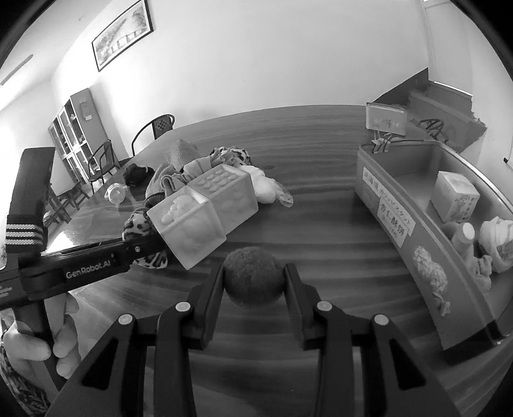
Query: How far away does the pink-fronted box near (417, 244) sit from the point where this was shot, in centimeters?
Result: 11.4 cm
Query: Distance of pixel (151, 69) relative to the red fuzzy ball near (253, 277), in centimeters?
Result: 254.6 cm
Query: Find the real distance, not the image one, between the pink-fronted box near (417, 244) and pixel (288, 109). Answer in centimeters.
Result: 65.7 cm
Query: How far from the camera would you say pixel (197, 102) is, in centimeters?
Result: 179.8 cm
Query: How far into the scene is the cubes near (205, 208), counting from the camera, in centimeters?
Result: 17.1 cm
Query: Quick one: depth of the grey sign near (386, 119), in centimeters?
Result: 33.7 cm
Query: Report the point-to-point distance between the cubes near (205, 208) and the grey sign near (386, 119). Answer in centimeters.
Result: 45.3 cm
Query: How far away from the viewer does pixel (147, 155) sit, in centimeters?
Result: 56.7 cm
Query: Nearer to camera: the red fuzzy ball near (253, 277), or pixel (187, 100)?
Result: the red fuzzy ball near (253, 277)
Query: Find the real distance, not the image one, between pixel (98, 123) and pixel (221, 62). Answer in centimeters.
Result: 229.8 cm
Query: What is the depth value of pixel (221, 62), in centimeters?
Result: 143.8 cm
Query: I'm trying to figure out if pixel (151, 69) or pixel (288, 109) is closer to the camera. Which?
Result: pixel (288, 109)
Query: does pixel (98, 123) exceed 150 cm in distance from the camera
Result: yes
